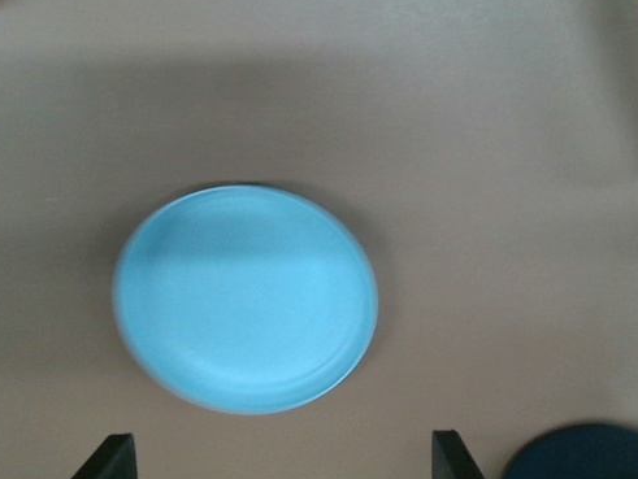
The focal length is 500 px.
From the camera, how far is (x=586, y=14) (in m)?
0.326

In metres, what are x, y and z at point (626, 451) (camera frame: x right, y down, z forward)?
(0.259, 0.178, 0.413)

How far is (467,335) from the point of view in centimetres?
41.9

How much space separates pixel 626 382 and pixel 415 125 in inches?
11.72

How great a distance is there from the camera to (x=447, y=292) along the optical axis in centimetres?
40.4

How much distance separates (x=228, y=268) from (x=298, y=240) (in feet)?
0.201

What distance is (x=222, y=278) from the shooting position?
1.322ft

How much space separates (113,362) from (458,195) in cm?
32.3

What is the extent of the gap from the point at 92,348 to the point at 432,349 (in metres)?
0.293

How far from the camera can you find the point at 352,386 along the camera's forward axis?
0.442m

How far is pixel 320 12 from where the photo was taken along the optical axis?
0.331 meters

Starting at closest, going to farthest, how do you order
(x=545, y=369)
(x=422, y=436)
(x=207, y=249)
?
(x=207, y=249), (x=545, y=369), (x=422, y=436)

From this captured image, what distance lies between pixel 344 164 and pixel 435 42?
10.1cm

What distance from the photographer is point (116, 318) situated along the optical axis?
42.1 centimetres

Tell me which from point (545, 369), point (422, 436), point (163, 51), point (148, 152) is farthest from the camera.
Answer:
point (422, 436)

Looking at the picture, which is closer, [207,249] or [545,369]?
[207,249]

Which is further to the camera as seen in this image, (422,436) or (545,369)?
(422,436)

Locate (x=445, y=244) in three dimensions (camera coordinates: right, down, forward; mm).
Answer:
(97, 4, 389)

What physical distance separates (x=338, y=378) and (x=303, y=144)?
194 millimetres

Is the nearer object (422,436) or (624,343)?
(624,343)

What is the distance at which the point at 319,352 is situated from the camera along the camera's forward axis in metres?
0.421

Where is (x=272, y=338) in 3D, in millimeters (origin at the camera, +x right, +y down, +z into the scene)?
(-39, 83, 421)

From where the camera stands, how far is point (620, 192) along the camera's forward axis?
369 millimetres
